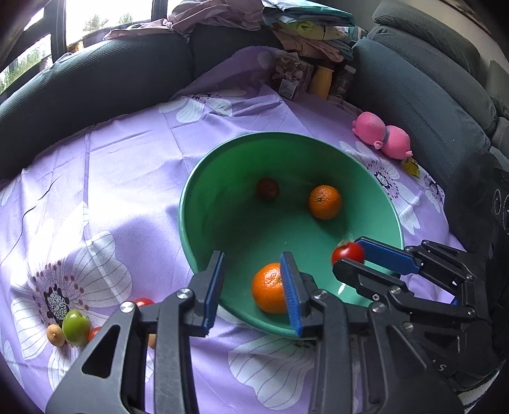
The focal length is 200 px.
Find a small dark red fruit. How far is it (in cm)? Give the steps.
Position in the image: (268, 189)
Endpoints: (256, 189), (279, 189)
Size in pixels = 279 − 256 = 23 px
True size ≈ 2.8 cm
Depth = focal length × true size / size in pixels = 200 × 2.8 / 23 = 24.3 cm
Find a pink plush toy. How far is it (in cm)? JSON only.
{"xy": [383, 135], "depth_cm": 39.3}
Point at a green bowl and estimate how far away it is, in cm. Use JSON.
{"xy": [204, 191], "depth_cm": 17.6}
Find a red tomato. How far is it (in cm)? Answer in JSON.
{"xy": [347, 252], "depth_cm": 12.5}
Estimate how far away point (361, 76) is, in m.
0.487
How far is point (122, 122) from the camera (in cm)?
31.6
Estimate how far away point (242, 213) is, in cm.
22.7
